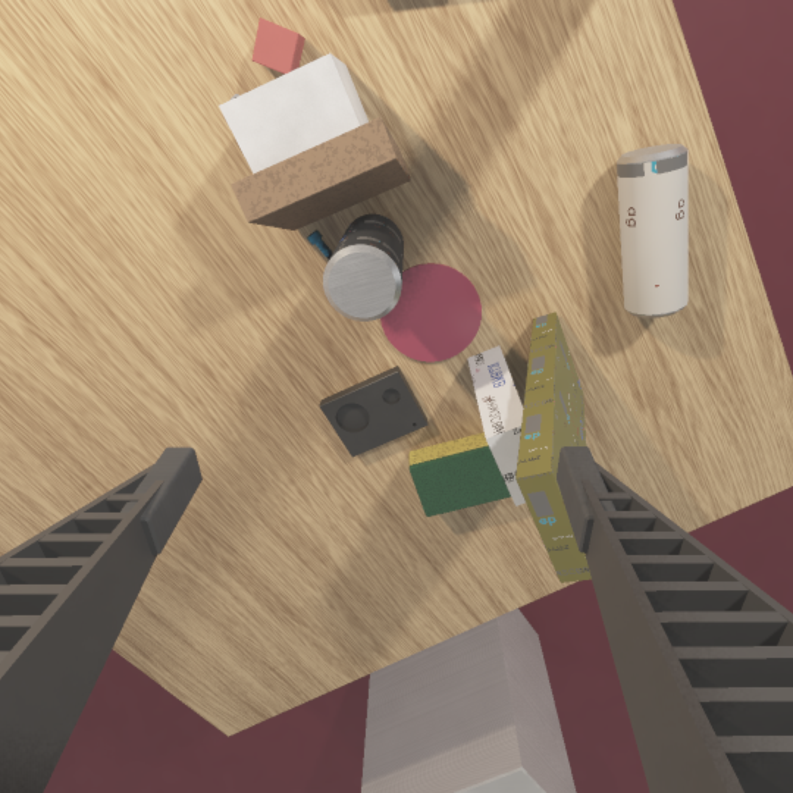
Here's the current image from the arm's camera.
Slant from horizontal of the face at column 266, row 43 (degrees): 0°
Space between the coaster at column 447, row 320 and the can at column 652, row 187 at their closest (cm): 12.8 centimeters
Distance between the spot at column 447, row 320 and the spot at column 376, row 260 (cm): 16.6 centimeters
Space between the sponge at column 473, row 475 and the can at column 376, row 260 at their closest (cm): 19.0 centimeters
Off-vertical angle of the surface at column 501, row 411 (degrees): 0°
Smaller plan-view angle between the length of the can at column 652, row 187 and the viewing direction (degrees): 17°
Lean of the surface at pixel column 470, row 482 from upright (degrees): 90°
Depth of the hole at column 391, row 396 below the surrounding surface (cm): 0.6 centimeters
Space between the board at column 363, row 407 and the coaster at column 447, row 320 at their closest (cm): 1.4 centimeters
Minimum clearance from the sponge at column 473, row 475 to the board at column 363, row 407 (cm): 2.7 centimeters
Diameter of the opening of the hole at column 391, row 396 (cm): 1.8 centimeters
